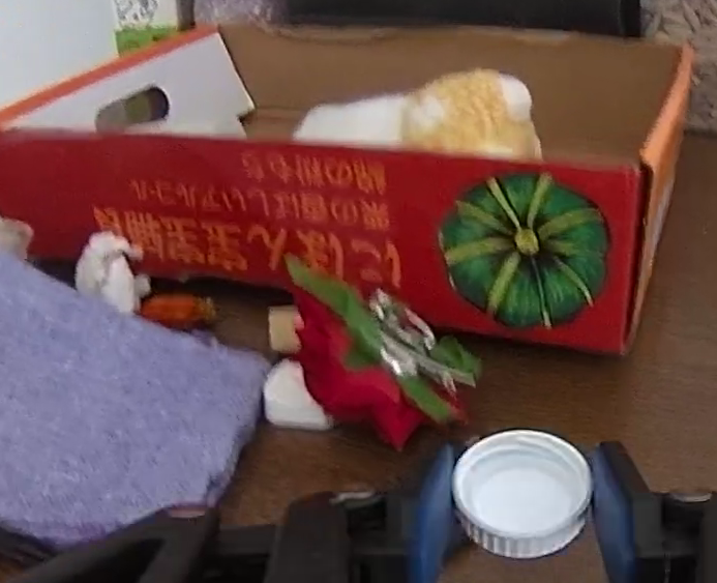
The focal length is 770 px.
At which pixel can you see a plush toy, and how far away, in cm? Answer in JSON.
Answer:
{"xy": [438, 116], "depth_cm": 31.3}

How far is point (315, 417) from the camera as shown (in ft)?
0.857

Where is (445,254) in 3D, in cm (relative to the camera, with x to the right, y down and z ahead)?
(3.0, -1.3, 26.9)

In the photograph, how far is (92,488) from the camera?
9.19 inches

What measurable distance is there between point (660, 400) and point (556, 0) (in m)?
0.315

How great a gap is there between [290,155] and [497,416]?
117 millimetres

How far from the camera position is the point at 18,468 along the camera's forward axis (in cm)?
23.9

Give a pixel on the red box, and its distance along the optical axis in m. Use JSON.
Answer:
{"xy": [314, 204], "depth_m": 0.282}

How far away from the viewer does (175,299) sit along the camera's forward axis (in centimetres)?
32.4

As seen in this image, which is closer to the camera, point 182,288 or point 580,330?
point 580,330

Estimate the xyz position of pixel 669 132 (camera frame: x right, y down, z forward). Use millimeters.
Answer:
(111, -58, 257)

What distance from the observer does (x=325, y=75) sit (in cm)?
50.7

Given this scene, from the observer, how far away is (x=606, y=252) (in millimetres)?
242

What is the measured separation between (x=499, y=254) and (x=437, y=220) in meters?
0.024

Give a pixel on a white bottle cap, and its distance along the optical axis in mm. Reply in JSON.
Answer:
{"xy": [520, 494], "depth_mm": 128}

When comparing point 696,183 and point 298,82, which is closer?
point 696,183

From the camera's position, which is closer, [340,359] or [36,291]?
[340,359]

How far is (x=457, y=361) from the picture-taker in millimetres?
254

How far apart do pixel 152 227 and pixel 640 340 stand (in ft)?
0.683

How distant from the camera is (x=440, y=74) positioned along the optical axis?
0.471 meters
